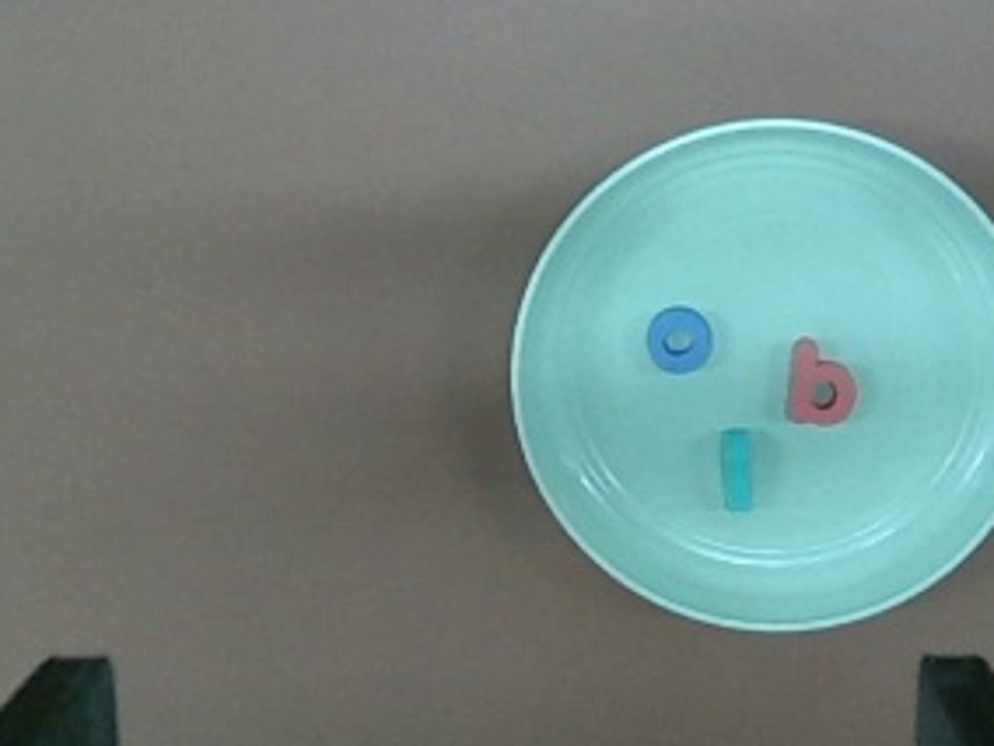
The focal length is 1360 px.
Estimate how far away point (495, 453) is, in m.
0.54
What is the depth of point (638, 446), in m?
0.53
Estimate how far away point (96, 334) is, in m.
0.54
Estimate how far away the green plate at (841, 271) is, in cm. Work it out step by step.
Physical size ~ 19.4 cm
Opposite edges: (777, 120), (777, 628)
Apparent size = 628 - 120 = 508 px
Distance = focal length * physical size / apparent size = 1360 * 19.4 / 508 = 51.9 cm
